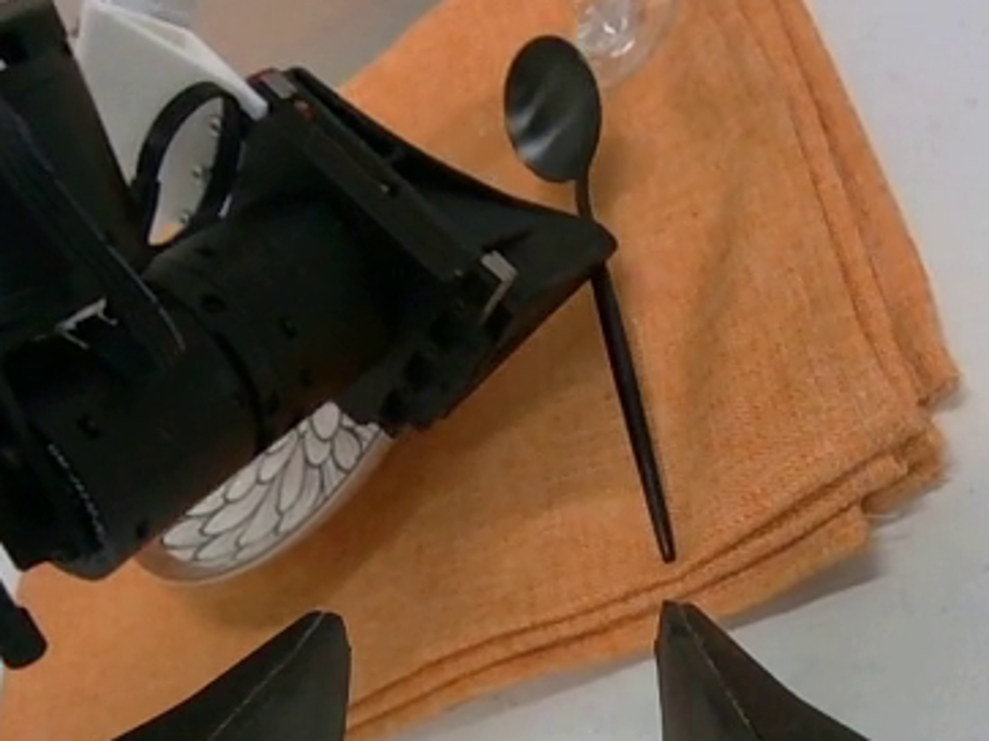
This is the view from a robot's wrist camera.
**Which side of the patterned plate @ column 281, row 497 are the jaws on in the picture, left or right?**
Right.

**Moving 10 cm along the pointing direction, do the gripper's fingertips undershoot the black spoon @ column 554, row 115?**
Yes.

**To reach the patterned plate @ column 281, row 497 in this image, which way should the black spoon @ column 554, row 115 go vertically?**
Down.

